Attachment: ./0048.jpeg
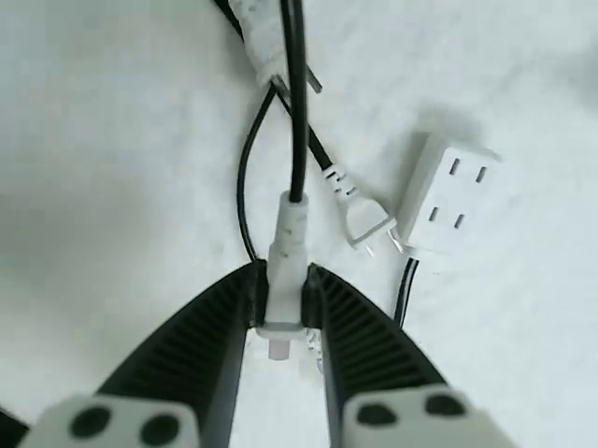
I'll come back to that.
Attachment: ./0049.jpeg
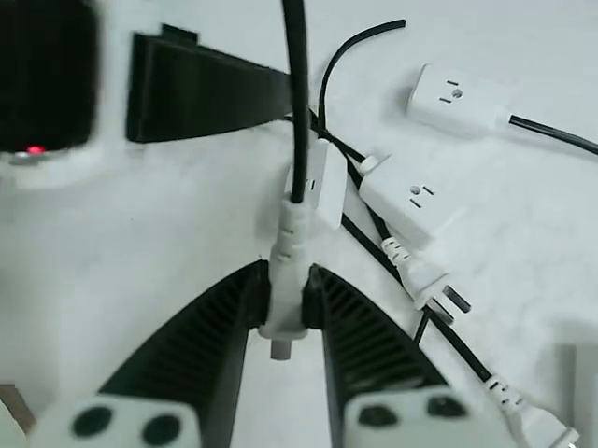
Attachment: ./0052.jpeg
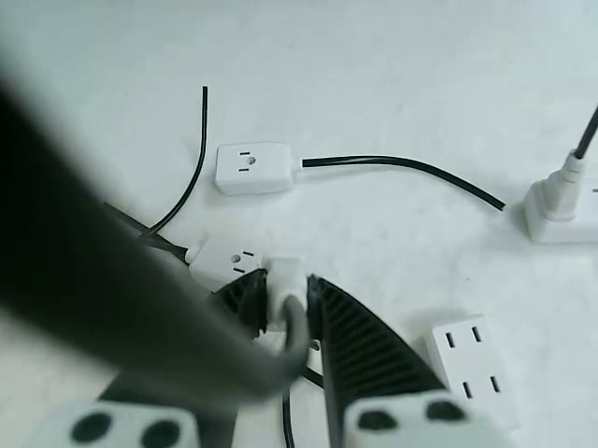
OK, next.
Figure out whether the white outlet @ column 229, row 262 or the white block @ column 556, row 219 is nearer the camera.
white block

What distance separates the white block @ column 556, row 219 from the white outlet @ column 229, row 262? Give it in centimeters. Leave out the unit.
18.3

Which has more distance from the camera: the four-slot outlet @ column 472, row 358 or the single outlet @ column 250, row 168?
single outlet

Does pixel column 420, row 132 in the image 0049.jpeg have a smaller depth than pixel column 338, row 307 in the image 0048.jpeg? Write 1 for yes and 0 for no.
0

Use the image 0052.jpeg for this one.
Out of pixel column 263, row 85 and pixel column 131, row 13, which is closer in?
pixel column 263, row 85

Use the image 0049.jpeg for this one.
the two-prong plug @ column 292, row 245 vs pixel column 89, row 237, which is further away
pixel column 89, row 237

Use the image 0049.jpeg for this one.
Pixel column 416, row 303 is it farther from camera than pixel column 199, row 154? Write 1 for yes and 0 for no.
0

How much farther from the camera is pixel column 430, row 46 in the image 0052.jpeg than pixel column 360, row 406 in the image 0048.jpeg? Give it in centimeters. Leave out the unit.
24.1

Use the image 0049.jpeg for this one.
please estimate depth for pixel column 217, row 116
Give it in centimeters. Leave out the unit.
12.4

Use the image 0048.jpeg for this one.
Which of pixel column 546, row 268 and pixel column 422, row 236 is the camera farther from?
pixel column 546, row 268

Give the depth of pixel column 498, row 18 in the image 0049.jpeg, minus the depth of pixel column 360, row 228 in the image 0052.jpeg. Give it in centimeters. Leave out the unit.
4.1

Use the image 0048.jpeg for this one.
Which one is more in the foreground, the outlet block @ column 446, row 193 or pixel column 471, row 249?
outlet block @ column 446, row 193

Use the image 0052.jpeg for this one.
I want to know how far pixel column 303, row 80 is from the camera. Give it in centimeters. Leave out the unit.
32.7

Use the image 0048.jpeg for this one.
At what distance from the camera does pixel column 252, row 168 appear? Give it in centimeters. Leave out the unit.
19.5

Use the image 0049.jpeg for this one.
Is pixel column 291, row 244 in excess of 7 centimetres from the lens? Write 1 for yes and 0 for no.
1

